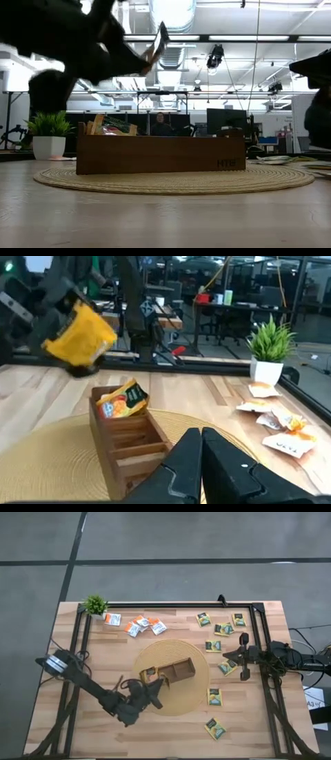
finger-to-tray near column 108, row 457 gap - 22.3 centimetres
